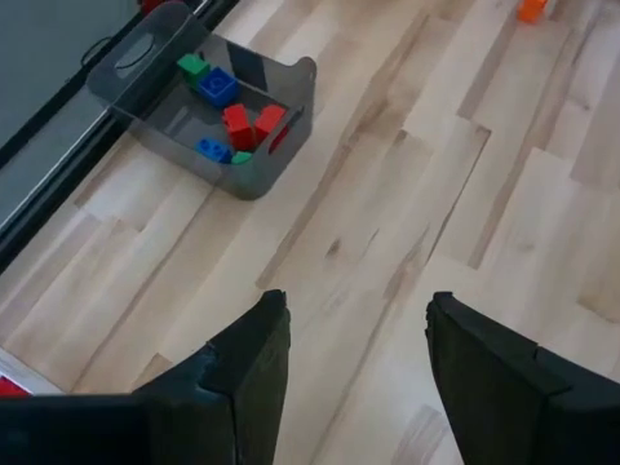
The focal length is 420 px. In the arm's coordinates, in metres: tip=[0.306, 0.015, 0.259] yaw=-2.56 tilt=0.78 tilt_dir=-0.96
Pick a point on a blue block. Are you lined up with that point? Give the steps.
Blue block: pixel (218, 85)
Where the gripper would land, going straight down: (342, 392)
Gap right in the picture ≈ -0.130 m
Gap up in the picture ≈ 0.313 m
Picture right, in the arm's axes = (cos(yaw), sin(yaw)) = (cos(-2.56), sin(-2.56)) = (-0.836, -0.549)
Picture up, in the arm's axes = (-sin(yaw), cos(yaw)) = (0.549, -0.836)
Move = gap right * picture right + gap up * picture up = -0.130 * (-0.836, -0.549) + 0.313 * (0.549, -0.836) = (0.281, -0.190) m
Goal = tip + move = (0.306, 0.015) + (0.281, -0.190) = (0.587, -0.175) m
Distance to move = sqrt(0.281^2 + (-0.190)^2) = 0.339 m
Lined up (within 0.02 m)? 0.339 >= 0.02, so no
